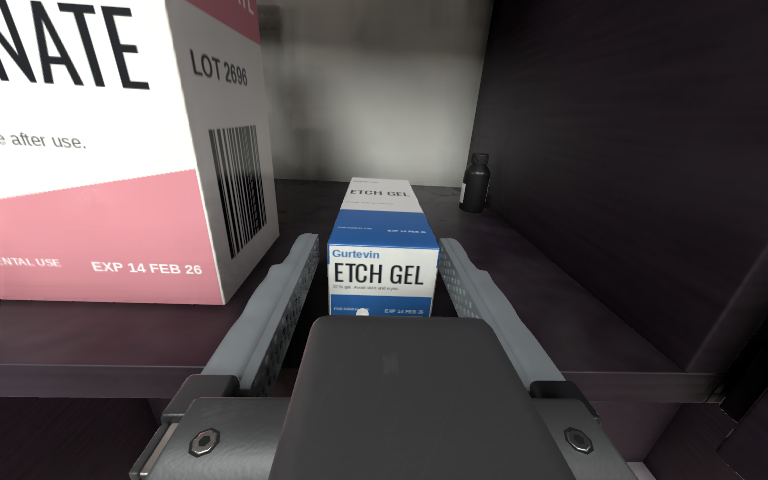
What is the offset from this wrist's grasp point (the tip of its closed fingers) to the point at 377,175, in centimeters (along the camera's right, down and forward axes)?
(-0.6, -9.7, 23.9)

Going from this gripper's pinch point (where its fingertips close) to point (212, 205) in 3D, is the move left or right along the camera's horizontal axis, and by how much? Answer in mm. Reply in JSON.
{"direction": "left", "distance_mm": 73}

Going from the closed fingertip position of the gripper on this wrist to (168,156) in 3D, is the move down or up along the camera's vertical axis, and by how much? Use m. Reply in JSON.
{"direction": "up", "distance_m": 0.038}

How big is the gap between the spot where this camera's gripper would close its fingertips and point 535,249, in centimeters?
13.7

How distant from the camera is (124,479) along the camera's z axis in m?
0.551

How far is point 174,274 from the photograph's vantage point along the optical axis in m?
0.135

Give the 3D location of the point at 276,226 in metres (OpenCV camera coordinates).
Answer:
(-0.081, -0.010, 0.216)

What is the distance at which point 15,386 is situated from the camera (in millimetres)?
111

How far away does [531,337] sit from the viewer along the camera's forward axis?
0.093 metres

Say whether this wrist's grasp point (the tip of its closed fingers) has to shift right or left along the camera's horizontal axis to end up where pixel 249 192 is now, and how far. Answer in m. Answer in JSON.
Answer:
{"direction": "left", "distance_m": 0.074}

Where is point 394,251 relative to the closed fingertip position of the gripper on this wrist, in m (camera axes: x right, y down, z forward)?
(0.007, 0.000, -0.043)

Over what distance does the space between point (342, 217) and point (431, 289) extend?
6.0cm

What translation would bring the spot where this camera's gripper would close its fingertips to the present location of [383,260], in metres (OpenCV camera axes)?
(0.003, 0.004, -0.041)

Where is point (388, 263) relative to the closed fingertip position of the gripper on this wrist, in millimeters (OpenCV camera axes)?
(5, 5, -40)

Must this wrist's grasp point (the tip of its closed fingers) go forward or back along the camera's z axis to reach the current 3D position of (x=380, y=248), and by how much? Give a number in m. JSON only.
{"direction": "back", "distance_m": 0.043}

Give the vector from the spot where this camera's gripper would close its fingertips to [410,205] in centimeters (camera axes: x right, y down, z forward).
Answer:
(2.0, -2.7, 1.3)

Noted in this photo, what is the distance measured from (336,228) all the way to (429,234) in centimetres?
4.5

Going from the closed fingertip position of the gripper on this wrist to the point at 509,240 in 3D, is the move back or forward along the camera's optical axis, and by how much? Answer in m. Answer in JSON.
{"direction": "forward", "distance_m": 0.074}

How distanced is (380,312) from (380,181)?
0.131 meters

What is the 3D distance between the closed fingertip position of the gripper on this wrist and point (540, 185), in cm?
14.7
